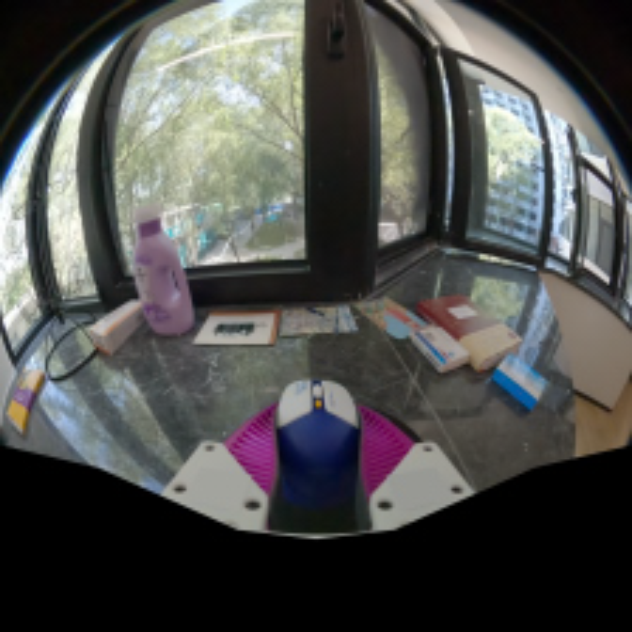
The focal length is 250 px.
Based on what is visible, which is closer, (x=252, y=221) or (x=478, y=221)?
(x=252, y=221)

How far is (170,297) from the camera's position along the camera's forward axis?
42.9 cm

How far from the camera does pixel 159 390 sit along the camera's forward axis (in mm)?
322

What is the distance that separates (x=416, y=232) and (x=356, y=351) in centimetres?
70.4

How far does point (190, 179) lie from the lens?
1.464 feet

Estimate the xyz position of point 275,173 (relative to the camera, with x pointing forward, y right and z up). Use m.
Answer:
(0.460, -0.088, 0.302)

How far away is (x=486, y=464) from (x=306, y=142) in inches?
22.95

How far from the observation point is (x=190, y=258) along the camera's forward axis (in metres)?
0.55

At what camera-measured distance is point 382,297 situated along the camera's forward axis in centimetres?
59.5

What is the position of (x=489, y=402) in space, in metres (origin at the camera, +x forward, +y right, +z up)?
(0.292, 0.266, -0.134)

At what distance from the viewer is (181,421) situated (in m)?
0.28

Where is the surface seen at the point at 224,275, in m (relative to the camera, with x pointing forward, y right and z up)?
(0.518, -0.205, 0.089)

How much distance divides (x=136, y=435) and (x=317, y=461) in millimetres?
301

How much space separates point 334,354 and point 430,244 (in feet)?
2.68

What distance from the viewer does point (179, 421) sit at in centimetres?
27.8

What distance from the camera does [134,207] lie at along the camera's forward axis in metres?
0.46

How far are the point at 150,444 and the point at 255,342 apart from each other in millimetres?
260

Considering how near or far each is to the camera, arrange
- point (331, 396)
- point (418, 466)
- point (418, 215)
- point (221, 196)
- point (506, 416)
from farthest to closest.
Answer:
point (418, 215)
point (221, 196)
point (506, 416)
point (331, 396)
point (418, 466)

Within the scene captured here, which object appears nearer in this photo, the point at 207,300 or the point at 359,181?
the point at 359,181

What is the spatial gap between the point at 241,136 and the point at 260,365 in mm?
470

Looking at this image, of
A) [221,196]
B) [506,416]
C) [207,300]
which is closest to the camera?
[506,416]

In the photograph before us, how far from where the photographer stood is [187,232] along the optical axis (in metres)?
0.51

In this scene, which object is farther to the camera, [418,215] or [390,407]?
[418,215]
